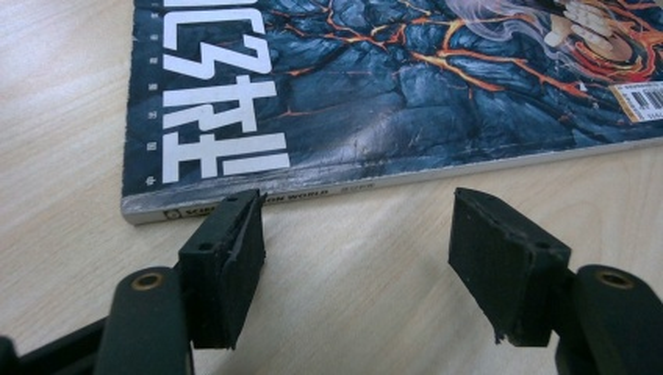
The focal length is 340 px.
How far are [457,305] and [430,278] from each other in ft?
0.04

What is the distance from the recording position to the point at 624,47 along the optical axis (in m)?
0.16

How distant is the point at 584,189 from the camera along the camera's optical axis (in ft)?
0.43

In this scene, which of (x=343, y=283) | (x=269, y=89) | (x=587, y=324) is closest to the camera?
(x=587, y=324)

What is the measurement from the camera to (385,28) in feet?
0.49

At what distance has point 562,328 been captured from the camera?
62mm

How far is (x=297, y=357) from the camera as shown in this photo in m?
0.10

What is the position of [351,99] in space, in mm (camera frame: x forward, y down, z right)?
(130, -34, 7)

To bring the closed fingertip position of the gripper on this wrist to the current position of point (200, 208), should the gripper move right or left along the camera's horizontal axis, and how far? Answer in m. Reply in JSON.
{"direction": "left", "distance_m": 0.051}

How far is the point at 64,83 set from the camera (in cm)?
13.1

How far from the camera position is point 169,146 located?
11.3cm

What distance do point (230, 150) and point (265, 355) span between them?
65 millimetres

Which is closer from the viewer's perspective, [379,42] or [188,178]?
[188,178]

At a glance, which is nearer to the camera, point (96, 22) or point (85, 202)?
point (85, 202)

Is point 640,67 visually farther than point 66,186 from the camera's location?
Yes

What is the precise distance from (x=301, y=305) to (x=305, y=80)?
8.3cm

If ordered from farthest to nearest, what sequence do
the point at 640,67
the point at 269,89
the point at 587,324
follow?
the point at 640,67, the point at 269,89, the point at 587,324

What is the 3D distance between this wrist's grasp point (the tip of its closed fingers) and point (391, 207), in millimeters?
14

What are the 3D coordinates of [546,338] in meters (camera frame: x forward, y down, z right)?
(0.067, 0.030, 0.043)

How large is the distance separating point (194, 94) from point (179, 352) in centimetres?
10.1

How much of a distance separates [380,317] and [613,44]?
0.17 m

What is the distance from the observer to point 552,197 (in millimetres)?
129

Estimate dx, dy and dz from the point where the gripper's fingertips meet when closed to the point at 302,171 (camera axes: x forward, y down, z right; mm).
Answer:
(1, -13, -19)

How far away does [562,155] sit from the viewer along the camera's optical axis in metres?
0.13

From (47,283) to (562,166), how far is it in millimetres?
184

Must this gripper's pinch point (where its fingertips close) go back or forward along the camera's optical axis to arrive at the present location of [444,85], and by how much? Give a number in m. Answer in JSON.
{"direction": "forward", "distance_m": 0.025}

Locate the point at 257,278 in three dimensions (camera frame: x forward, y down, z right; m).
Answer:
(0.089, 0.024, -0.019)
